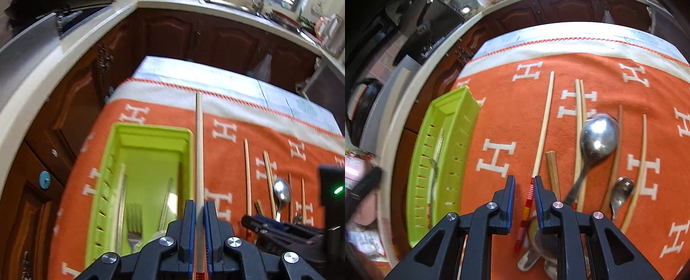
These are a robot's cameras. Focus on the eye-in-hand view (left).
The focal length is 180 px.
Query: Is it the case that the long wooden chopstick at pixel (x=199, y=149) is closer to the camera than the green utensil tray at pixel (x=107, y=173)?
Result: Yes.
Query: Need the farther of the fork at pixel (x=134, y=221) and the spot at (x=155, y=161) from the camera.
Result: The spot at (x=155, y=161).
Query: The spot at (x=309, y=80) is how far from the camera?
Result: About 895mm.
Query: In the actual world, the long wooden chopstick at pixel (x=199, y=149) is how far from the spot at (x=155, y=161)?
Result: About 152mm.
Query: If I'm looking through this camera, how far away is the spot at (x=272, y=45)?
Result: About 820mm.
